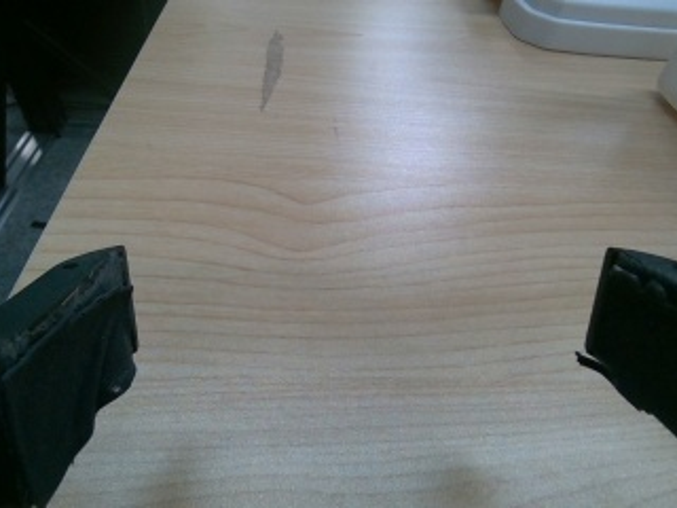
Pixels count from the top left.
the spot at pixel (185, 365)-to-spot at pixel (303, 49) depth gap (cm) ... 14
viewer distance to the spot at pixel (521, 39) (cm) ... 31
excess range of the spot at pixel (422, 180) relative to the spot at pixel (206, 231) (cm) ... 3
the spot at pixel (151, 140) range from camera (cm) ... 19
